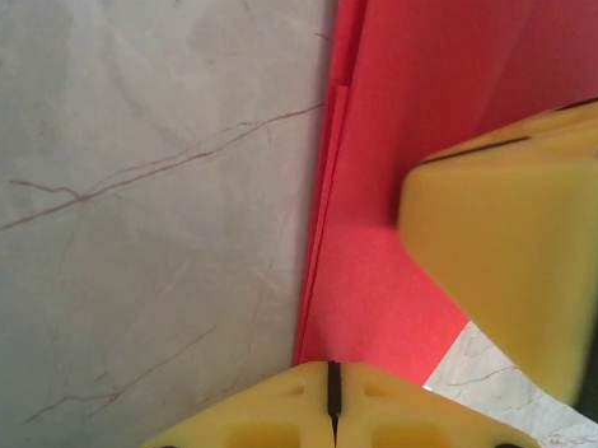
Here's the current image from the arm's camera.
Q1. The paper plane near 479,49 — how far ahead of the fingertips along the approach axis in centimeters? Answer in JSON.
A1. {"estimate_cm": 3.8}

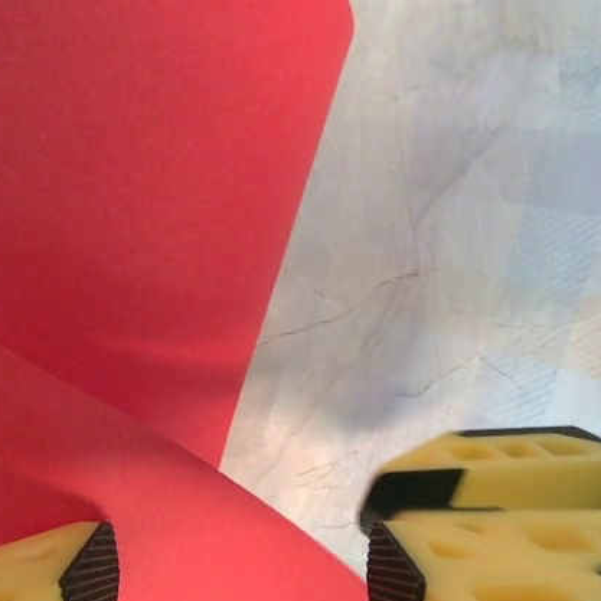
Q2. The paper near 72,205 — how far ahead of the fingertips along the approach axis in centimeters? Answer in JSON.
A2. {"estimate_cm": 2.6}

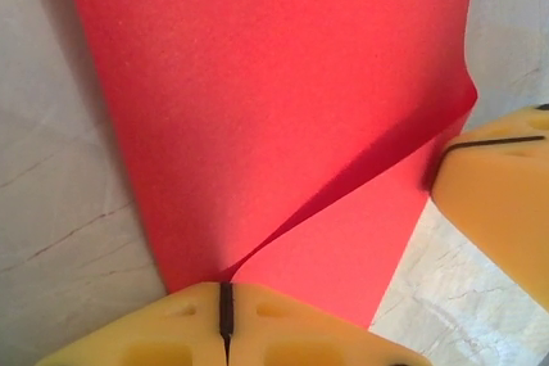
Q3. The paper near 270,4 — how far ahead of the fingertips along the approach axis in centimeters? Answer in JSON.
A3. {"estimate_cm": 1.1}

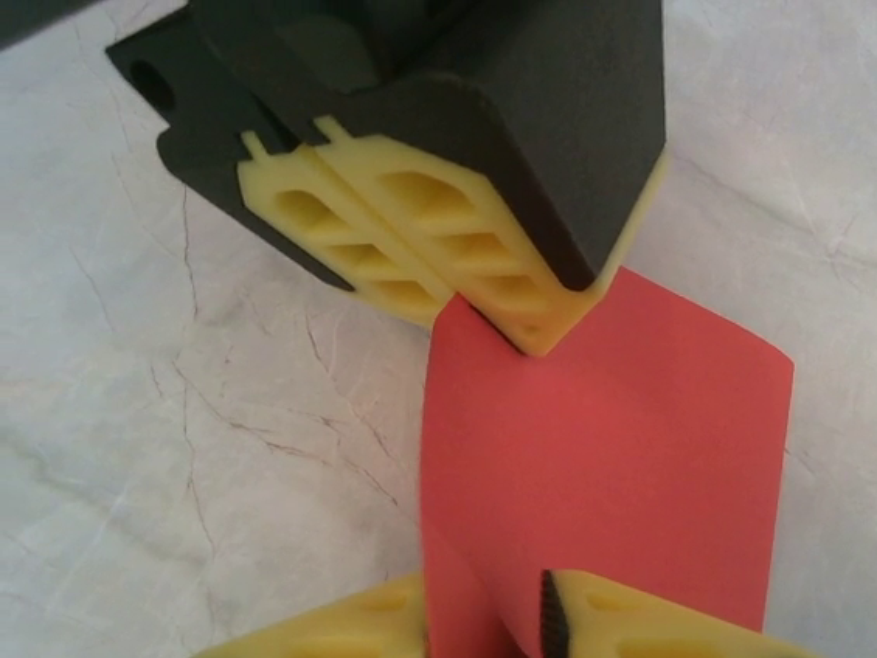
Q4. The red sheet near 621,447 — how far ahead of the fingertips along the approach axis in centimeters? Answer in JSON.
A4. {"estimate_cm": 4.6}

